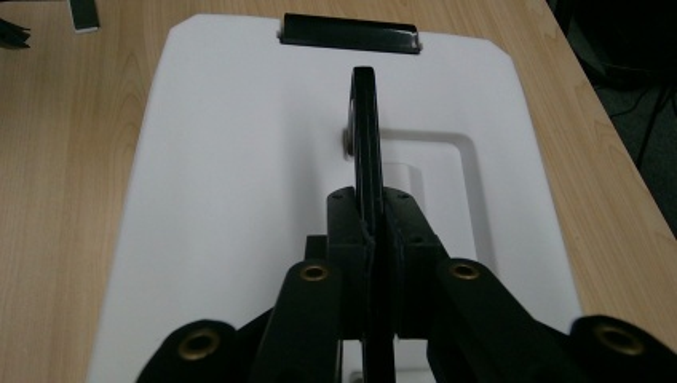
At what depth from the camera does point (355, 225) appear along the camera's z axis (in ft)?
0.275

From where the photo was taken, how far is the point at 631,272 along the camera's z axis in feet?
0.986

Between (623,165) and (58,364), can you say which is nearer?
(58,364)

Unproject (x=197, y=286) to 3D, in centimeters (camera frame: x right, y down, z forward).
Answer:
(-4.1, 2.8, 10.0)

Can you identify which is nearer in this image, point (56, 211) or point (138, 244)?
point (138, 244)

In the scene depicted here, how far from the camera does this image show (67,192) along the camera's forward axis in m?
0.269

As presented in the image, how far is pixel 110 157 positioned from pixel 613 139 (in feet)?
1.567

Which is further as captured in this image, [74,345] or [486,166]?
[74,345]

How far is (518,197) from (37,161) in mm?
343

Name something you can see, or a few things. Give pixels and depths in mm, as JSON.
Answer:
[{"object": "black latch", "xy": [348, 32], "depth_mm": 164}]

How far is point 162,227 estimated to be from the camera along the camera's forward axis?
0.359ft

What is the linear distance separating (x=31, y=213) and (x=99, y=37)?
17.6cm

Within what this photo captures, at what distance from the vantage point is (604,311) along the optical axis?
0.933 feet

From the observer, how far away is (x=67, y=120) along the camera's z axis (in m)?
0.291

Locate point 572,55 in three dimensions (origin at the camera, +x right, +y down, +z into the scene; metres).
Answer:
(0.268, -0.156, 0.394)

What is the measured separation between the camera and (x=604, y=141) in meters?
0.353

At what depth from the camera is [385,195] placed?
3.90 inches

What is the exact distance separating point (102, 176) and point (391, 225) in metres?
0.279
